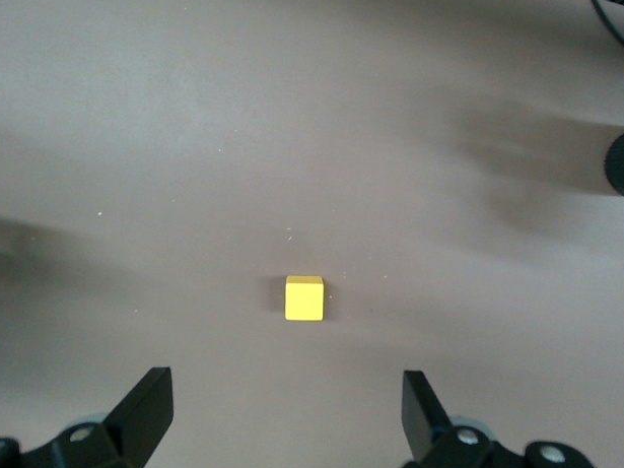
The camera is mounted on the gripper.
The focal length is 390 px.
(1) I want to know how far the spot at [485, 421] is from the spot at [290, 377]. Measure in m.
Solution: Roughly 0.306 m in a straight line.
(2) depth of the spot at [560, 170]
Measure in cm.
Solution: It's 55.1 cm away.
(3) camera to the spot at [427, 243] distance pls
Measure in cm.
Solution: Depth: 56.1 cm.
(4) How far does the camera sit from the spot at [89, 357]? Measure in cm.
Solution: About 57.4 cm from the camera.
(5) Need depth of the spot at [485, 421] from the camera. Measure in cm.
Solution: About 58.9 cm from the camera.
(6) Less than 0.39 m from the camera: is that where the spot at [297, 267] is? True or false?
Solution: False.
